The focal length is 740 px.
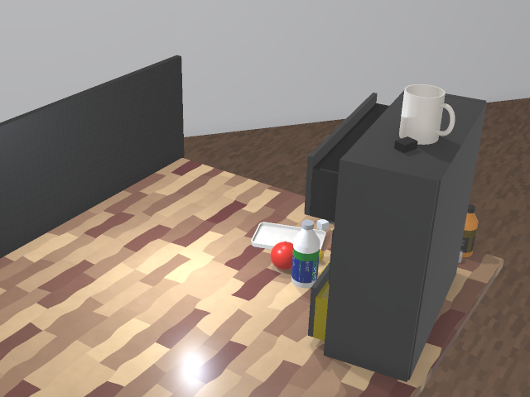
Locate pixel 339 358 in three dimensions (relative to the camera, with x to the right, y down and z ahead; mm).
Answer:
(169, 362, 1666)

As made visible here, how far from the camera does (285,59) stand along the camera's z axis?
199.66 inches

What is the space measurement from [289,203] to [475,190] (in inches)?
98.14

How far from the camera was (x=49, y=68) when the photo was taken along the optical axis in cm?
455.5

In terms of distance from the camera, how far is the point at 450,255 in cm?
179.1

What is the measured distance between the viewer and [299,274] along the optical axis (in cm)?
189.9

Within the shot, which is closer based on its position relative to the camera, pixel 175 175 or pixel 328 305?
pixel 328 305

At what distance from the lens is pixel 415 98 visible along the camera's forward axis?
148.7 cm

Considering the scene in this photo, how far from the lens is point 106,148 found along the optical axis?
2.238 m

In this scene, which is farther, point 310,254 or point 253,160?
point 253,160

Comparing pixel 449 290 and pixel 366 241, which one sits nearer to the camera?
pixel 366 241

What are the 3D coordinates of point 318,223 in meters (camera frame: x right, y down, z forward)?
(0.157, 0.074, 2.173)

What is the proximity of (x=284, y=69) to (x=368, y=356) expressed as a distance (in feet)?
12.120

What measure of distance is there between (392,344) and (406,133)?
45.3cm

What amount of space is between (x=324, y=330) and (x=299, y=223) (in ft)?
1.857

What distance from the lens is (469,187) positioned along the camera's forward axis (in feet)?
5.947

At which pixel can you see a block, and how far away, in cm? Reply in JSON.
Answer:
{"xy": [406, 145], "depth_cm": 147.7}

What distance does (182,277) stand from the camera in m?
1.941
